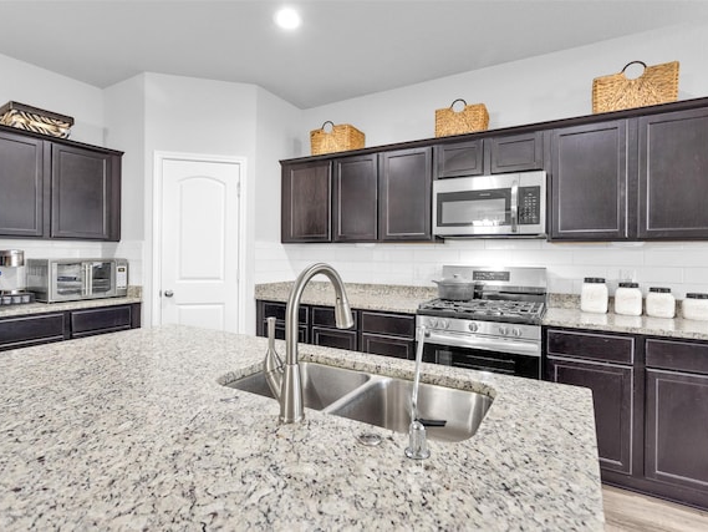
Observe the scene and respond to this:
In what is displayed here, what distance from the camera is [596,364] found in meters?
2.23

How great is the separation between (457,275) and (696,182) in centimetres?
163

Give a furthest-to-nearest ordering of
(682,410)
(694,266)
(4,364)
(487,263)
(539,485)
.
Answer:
(487,263), (694,266), (682,410), (4,364), (539,485)

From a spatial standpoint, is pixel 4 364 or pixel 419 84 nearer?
pixel 4 364

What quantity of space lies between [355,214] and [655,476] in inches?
105

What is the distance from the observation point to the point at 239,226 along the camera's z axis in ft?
12.1

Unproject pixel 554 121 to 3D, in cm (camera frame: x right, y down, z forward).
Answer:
(136, -98, 264)

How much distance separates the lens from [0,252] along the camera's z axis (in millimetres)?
3058

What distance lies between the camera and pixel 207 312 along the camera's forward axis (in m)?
3.62

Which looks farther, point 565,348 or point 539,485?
point 565,348

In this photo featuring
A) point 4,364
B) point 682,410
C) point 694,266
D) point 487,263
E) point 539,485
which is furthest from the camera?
point 487,263

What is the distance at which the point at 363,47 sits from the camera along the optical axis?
3016mm

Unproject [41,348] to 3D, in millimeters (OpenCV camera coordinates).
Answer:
(-1239, 326, 1607)

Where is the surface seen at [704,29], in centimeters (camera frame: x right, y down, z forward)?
(232, -156, 255)

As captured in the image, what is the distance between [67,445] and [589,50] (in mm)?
3700

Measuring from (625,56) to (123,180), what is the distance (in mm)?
4188

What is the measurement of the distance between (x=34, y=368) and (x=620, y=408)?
107 inches

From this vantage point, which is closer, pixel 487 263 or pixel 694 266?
pixel 694 266

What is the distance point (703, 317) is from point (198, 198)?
12.6 ft

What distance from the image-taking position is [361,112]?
3.92 metres

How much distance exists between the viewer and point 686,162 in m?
2.30

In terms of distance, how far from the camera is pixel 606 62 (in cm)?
285

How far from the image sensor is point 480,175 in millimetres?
2933
